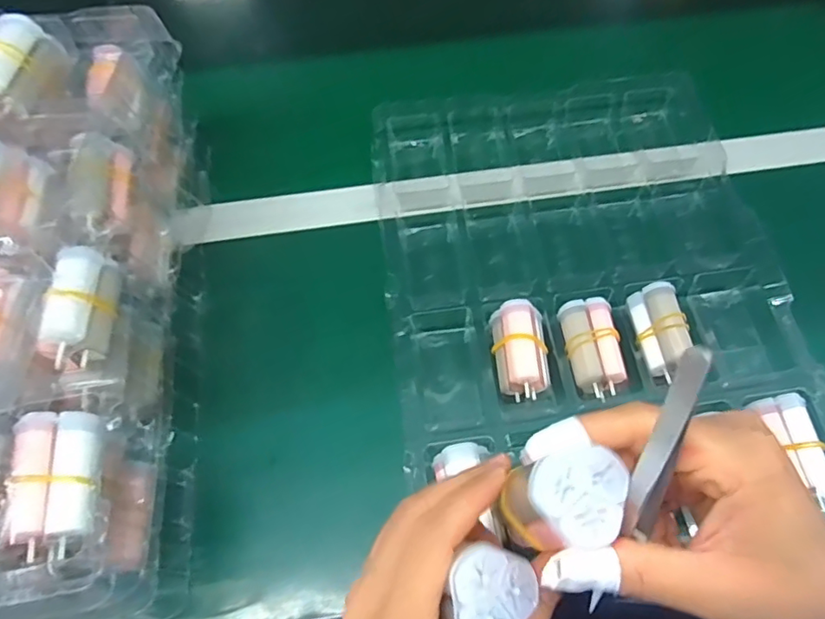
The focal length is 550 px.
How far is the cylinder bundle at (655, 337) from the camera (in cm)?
38.5
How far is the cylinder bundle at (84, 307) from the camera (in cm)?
30.7
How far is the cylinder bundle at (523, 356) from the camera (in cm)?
38.3
